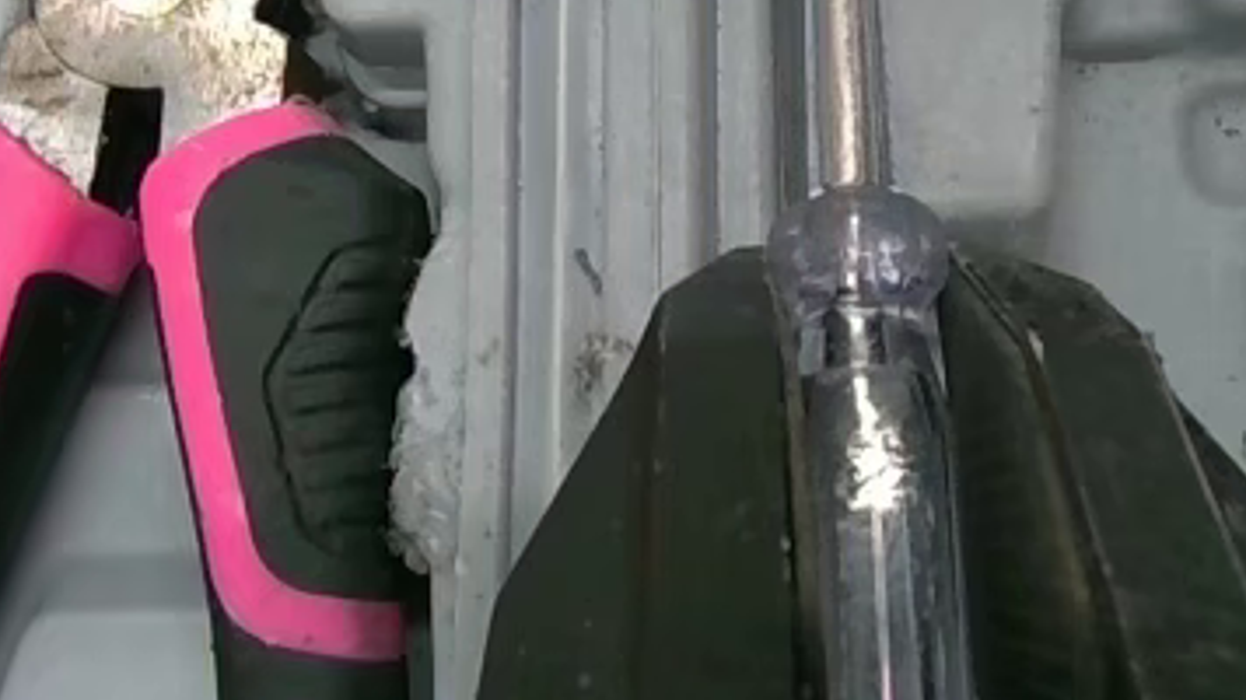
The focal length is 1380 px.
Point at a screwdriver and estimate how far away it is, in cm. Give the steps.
Location: (855, 257)
Edges: (776, 290), (944, 278)
Span in pixels = √((944 − 776)² + (290 − 278)²) = 168 px
True span ≈ 1.1 cm
Depth = focal length × true span ÷ span in pixels = 1380 × 1.1 ÷ 168 = 9.0 cm
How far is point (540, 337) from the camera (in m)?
0.106
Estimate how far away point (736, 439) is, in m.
0.074
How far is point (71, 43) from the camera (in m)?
0.116
